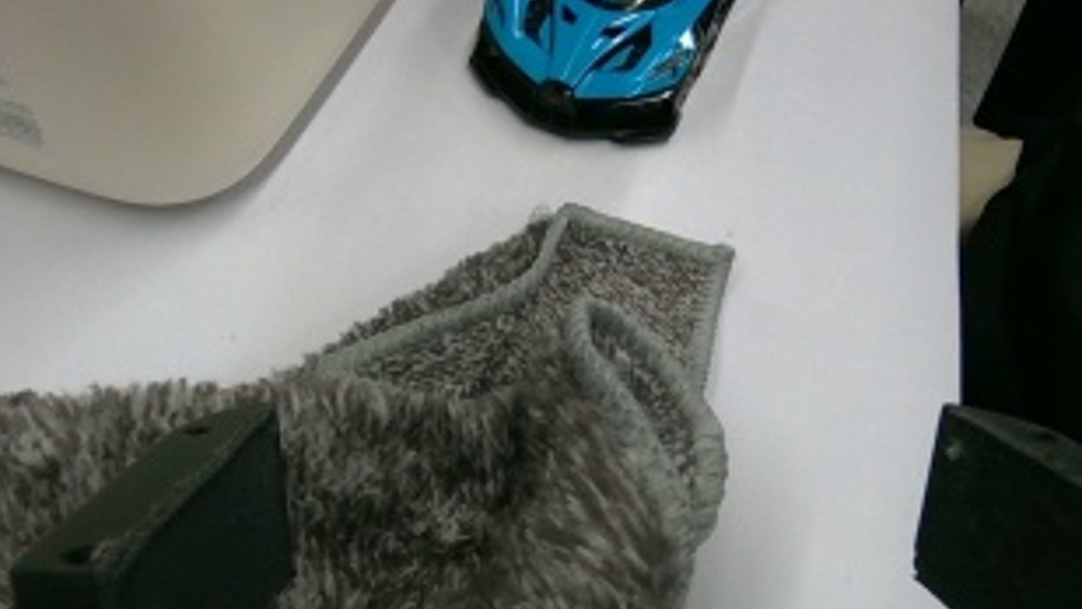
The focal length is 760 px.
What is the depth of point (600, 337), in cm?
14.9
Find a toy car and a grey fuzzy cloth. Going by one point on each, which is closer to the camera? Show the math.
Toy car: pixel (593, 43), depth ~ 21.8 cm
Grey fuzzy cloth: pixel (505, 456), depth ~ 14.8 cm
Compare the depths: 14.8 < 21.8
Answer: grey fuzzy cloth
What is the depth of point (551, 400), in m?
0.13
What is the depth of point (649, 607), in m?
0.10
